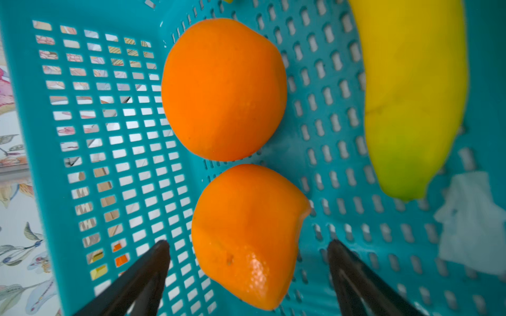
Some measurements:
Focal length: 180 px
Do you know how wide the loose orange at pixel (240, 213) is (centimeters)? ~6.0 cm.
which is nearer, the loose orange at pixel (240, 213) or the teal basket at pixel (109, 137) The loose orange.
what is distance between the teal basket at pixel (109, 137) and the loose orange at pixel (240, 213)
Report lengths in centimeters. ~12.4 cm.
